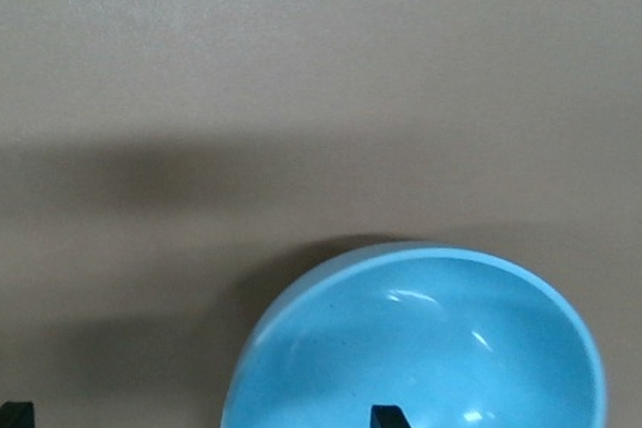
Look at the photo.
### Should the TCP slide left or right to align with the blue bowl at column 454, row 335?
Right

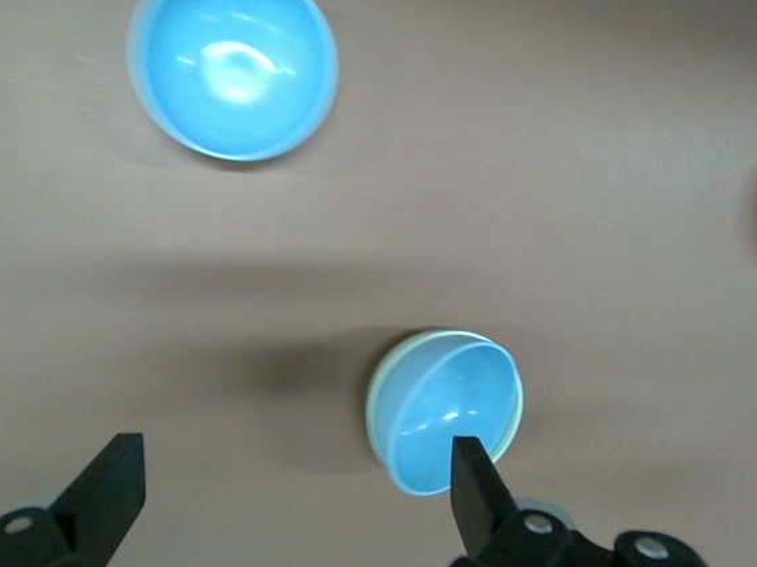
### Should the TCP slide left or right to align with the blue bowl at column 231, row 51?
Left

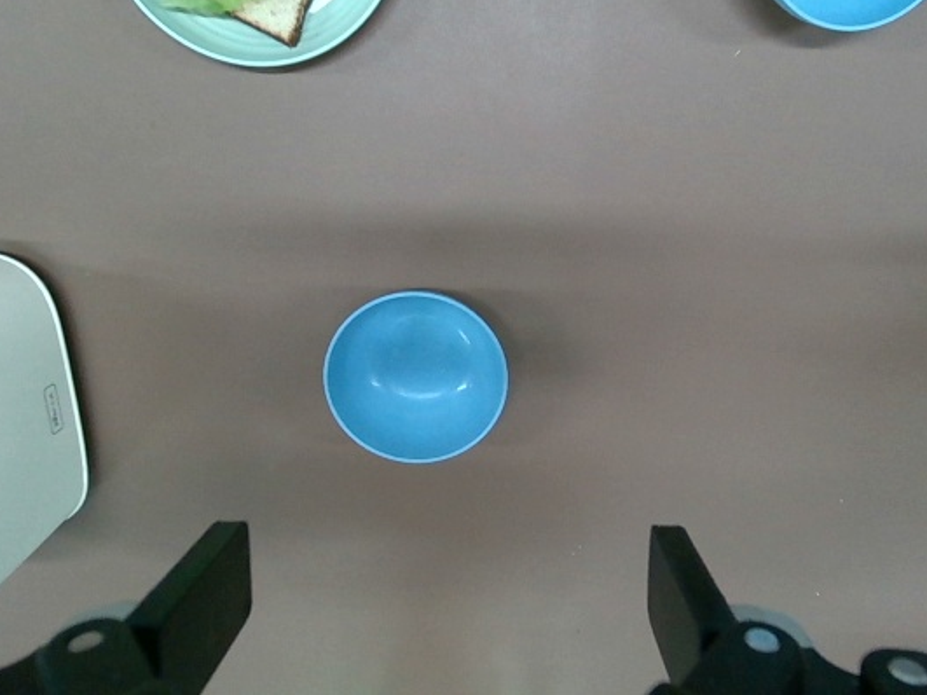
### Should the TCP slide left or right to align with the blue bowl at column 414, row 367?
Left

